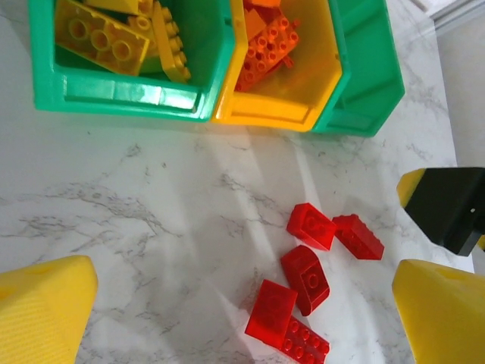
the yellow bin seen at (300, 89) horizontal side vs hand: right
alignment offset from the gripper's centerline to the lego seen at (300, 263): right 54 mm; down 139 mm
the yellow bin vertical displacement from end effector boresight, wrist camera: up 3 mm
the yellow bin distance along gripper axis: 250 mm
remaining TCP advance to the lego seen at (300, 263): 143 mm
